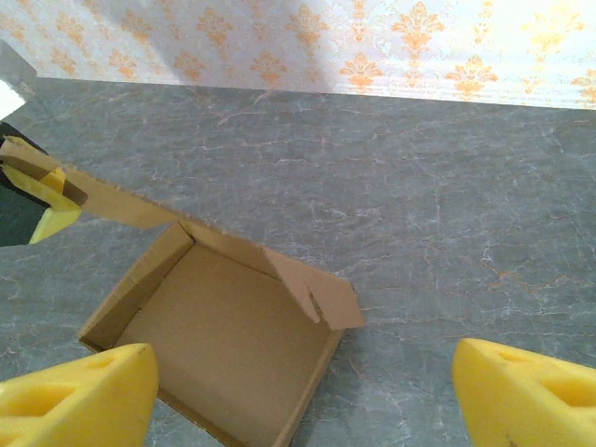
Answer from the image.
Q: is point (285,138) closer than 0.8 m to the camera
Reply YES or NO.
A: YES
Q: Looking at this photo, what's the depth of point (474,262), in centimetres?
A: 34.6 cm
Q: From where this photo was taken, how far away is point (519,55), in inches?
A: 16.8 in
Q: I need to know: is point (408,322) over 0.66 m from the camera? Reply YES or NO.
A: NO
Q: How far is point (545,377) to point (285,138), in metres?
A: 0.458 m
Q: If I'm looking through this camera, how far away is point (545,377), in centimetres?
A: 7.0 cm
